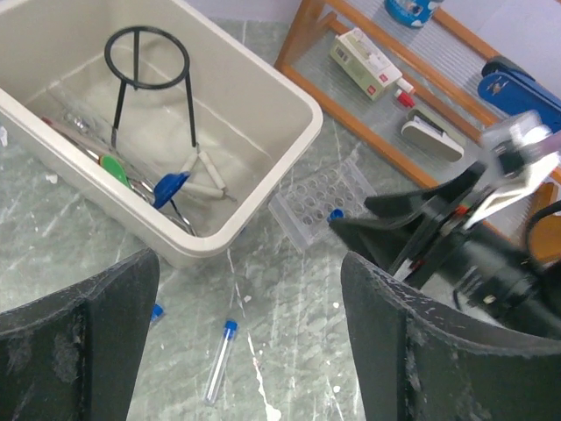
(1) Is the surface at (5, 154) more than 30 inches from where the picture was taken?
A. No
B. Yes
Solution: A. No
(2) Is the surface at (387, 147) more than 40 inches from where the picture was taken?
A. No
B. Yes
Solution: A. No
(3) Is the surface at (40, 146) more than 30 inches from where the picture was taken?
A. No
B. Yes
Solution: A. No
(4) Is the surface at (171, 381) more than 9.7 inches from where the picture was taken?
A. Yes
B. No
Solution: A. Yes
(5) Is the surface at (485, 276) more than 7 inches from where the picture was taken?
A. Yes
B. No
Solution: A. Yes
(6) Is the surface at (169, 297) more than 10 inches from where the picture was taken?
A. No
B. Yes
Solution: B. Yes
